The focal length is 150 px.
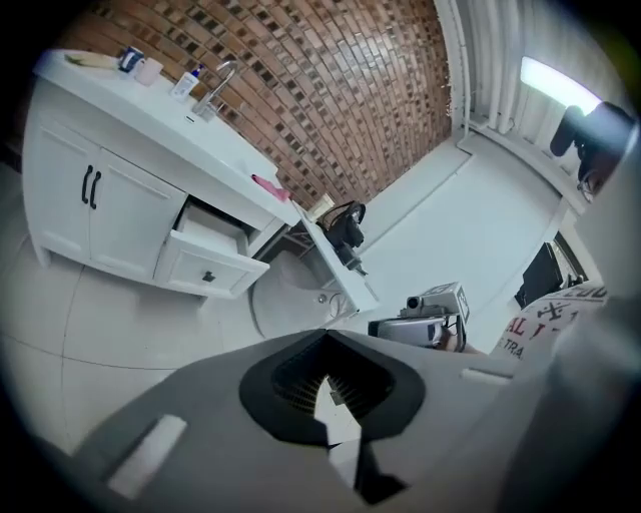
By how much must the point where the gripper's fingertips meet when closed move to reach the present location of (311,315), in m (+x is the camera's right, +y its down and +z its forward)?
(-0.070, 0.291, 0.718)

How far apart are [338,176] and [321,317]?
3.565 feet

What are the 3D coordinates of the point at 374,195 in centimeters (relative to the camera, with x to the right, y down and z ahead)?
(58.2, -67.2, 160.3)

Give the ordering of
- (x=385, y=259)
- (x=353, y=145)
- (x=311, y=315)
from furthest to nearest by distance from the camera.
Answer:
(x=385, y=259)
(x=353, y=145)
(x=311, y=315)

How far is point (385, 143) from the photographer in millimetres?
1139

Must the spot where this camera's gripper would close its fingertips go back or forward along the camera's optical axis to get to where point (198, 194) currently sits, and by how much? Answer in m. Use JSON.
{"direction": "forward", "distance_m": 0.251}

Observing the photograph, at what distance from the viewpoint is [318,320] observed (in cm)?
81.5

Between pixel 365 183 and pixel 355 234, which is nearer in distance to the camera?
pixel 355 234

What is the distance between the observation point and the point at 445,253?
1.147 meters

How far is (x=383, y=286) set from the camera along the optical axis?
4.265ft

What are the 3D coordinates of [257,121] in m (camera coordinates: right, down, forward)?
(-0.354, -0.729, 0.628)

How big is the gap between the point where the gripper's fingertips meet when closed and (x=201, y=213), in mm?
576

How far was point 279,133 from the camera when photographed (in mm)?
738

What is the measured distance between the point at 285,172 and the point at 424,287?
143.2 centimetres

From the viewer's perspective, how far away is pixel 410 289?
1204mm

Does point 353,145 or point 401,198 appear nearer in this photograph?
point 353,145

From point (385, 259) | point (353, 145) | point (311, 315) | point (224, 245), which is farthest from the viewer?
point (385, 259)

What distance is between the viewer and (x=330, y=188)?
123.8 centimetres

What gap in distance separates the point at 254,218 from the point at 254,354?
54.0 cm

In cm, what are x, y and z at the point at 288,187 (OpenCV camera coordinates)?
(-24.9, -49.4, 104.2)

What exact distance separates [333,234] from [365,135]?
0.853m

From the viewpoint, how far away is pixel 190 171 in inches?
12.02

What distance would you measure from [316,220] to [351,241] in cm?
30.6

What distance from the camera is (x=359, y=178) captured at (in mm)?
1311

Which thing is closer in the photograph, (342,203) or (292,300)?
(292,300)

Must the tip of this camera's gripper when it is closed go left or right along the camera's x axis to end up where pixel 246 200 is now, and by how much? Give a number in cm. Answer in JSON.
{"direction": "left", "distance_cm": 26.3}

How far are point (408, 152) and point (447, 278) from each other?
53.47 inches
